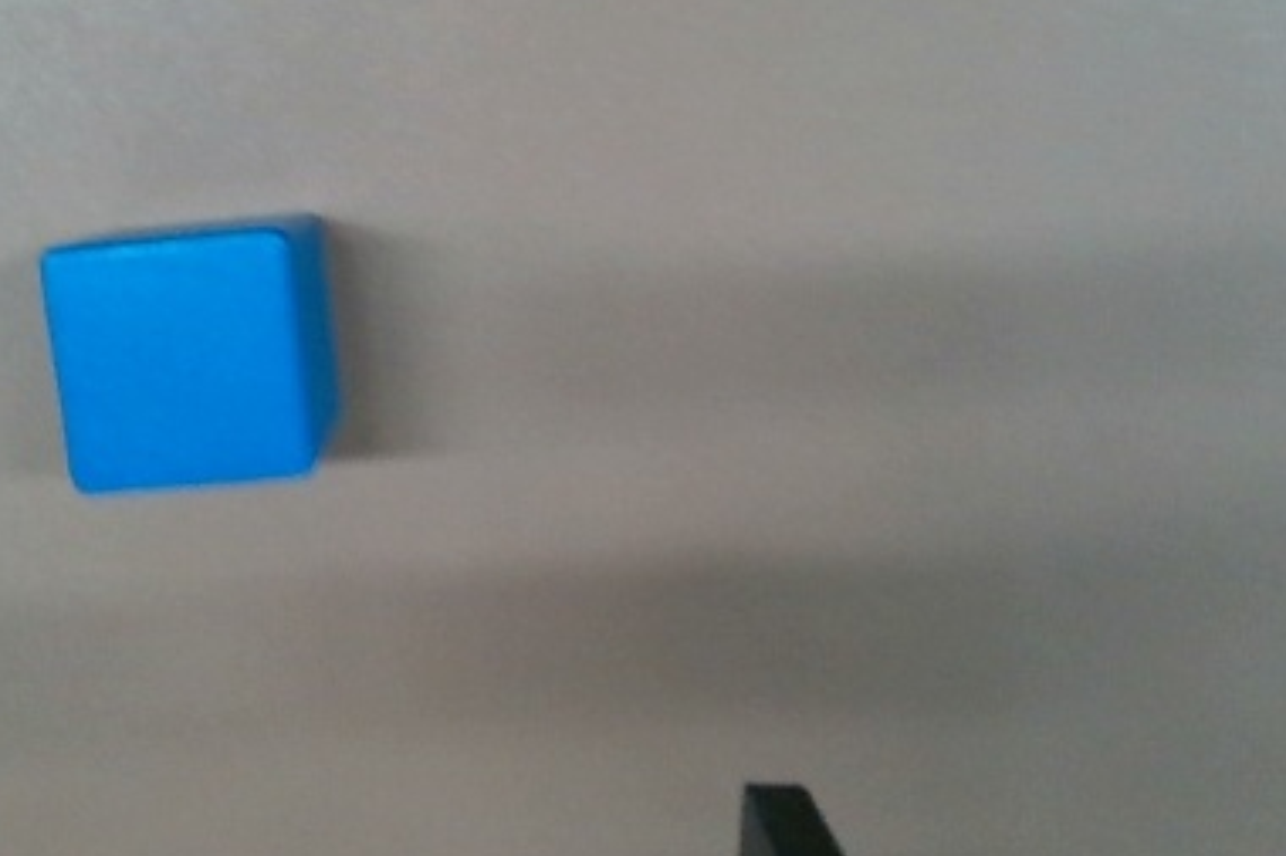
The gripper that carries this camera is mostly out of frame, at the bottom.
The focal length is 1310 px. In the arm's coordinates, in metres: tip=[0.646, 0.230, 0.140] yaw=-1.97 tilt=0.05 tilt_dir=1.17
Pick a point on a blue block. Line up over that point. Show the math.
Blue block: pixel (187, 360)
Spot straight below the gripper: (431, 528)
Gap right in the image ≈ -0.042 m
Gap up in the image ≈ 0.046 m
Image right, in the arm's axes = (cos(yaw), sin(yaw)) = (cos(-1.97), sin(-1.97)) = (-0.389, -0.921)
Image up, in the arm's axes = (-sin(yaw), cos(yaw)) = (0.921, -0.389)
Move = gap right · image right + gap up · image up = -0.042 · (-0.389, -0.921) + 0.046 · (0.921, -0.389) = (0.059, 0.021) m
Goal = tip + move = (0.646, 0.230) + (0.059, 0.021) = (0.705, 0.251) m
Distance to move = √(0.059² + 0.021²) = 0.063 m
Already lined up (within 0.02 m)? 0.063 ≥ 0.02, so no
